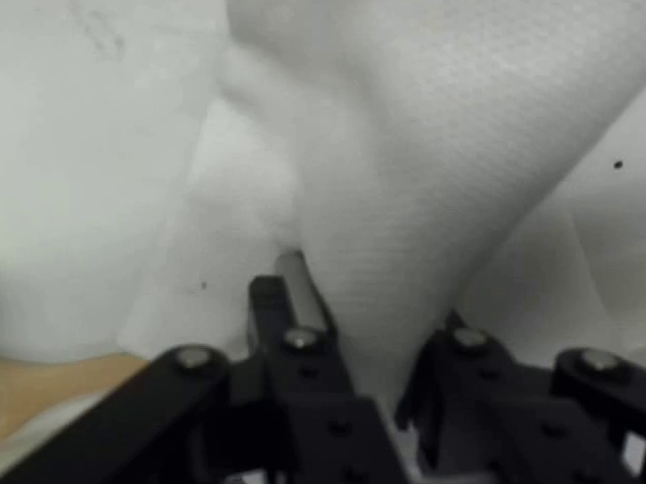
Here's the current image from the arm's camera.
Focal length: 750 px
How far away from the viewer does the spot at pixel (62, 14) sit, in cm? About 21.2 cm.
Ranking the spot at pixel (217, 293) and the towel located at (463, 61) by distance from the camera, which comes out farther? The spot at pixel (217, 293).
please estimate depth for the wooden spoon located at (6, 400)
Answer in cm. About 22.4 cm.
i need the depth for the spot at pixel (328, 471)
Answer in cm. About 8.9 cm.
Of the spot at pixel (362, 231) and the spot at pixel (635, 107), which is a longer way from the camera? The spot at pixel (635, 107).
